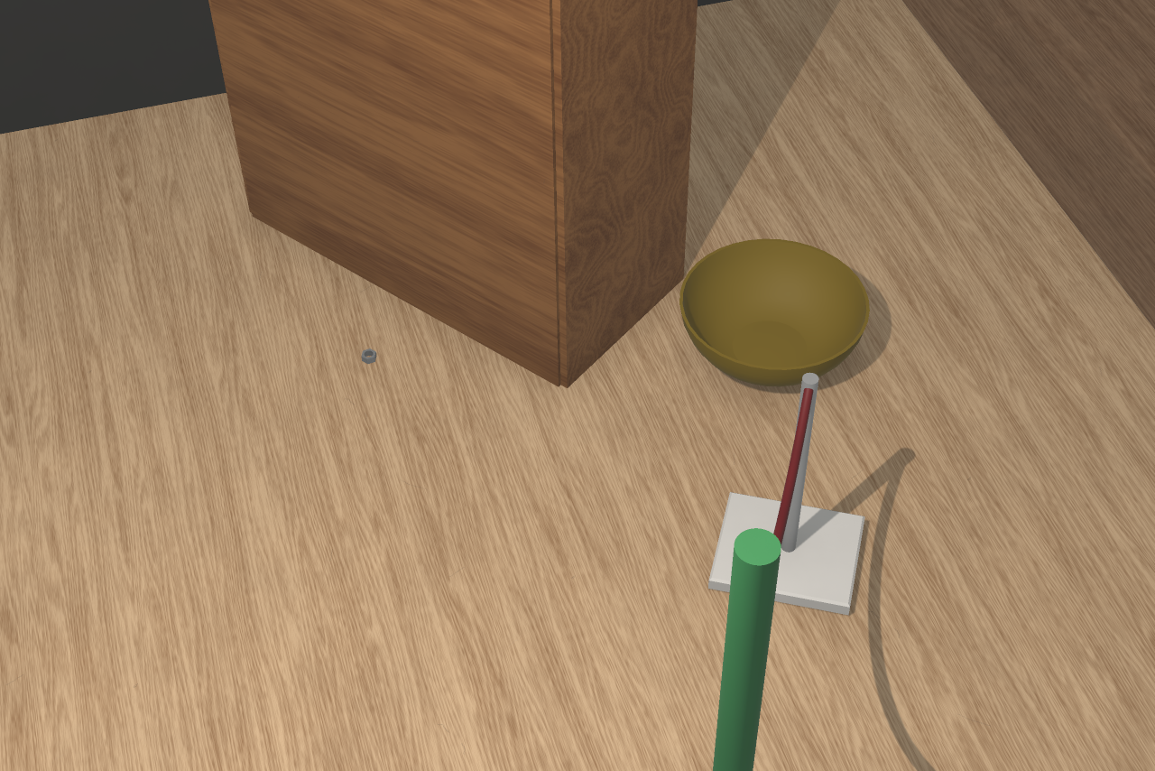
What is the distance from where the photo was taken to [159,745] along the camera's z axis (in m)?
1.332

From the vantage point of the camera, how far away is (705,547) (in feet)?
4.800

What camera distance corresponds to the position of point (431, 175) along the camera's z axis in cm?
152.1

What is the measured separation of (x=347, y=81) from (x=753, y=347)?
17.90 inches

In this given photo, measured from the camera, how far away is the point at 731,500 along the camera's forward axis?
58.25 inches

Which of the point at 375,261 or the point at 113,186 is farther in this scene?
the point at 113,186

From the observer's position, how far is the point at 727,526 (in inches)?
57.46

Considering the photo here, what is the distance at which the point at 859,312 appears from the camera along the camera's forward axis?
1.595m

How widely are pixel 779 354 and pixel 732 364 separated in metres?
0.099

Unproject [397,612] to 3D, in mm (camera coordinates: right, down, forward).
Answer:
(-151, 190, 1419)

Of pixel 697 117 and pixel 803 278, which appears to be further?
pixel 697 117

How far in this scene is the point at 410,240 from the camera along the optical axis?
160.7cm

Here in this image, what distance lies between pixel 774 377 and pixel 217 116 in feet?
2.421

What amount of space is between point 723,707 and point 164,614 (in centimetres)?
57.0

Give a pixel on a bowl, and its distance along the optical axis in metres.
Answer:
(773, 311), 1.655 metres

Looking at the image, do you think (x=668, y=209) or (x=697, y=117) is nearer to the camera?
(x=668, y=209)

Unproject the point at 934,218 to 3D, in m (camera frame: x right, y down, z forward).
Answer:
(0.370, -0.173, 1.757)

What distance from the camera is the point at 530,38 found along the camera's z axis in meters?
1.326
